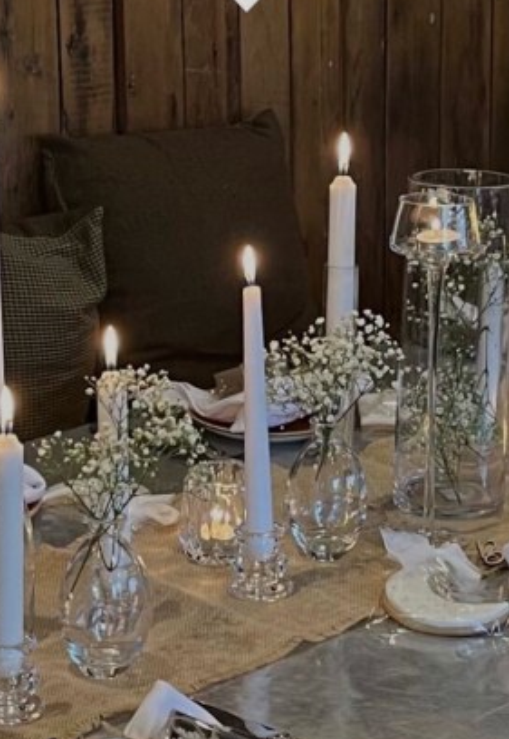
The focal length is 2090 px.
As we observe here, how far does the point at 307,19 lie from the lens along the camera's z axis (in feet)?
12.8

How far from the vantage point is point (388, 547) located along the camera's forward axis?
210 centimetres

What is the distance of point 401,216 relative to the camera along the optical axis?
7.10 feet

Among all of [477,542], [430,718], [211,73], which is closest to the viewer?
[430,718]

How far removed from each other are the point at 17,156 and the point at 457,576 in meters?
1.71

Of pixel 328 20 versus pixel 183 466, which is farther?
pixel 328 20

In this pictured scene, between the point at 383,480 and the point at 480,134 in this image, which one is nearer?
the point at 383,480

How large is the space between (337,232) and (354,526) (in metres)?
0.34

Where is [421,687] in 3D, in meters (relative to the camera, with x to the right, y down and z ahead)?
(0.15, 0.28, 1.83)

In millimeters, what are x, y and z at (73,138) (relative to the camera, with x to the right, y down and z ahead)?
(-300, -383, 3534)

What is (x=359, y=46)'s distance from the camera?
13.1 ft

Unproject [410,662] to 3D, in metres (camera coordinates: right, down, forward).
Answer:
(0.14, 0.26, 1.88)

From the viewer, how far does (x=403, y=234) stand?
2.17 m

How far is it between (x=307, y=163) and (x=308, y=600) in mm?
2070

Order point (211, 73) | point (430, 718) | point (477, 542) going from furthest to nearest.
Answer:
point (211, 73)
point (477, 542)
point (430, 718)

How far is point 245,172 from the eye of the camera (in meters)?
3.64

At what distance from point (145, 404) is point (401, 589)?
306 millimetres

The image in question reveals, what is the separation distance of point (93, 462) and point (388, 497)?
0.56 m

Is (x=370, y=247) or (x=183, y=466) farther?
(x=370, y=247)

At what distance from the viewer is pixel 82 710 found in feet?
5.74

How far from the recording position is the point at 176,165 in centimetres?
357

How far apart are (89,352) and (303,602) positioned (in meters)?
1.41

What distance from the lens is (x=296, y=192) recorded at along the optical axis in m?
3.99
